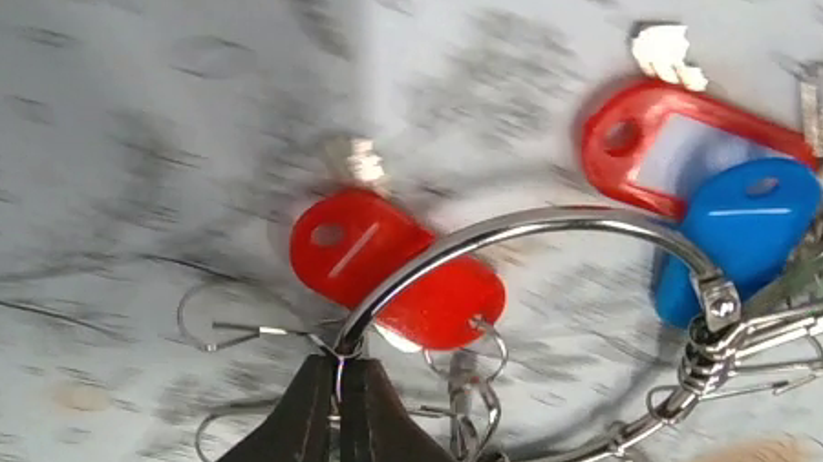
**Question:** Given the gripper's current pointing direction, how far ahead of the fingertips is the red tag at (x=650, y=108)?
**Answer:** 0.020 m

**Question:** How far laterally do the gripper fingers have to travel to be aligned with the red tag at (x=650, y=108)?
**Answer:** right 0.055 m

